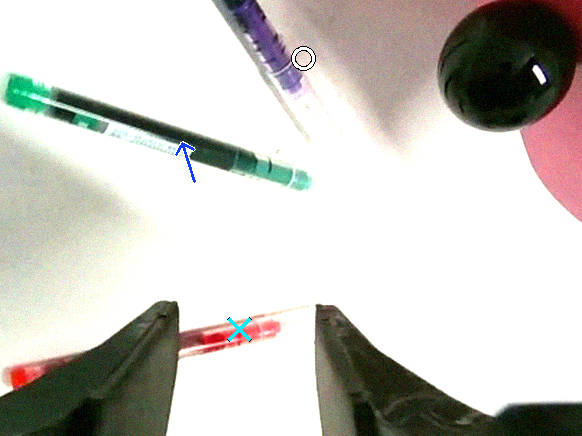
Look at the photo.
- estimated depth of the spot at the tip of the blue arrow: 7.5 inches
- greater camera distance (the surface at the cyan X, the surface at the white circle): The surface at the cyan X
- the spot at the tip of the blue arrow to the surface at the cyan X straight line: 3.7 inches
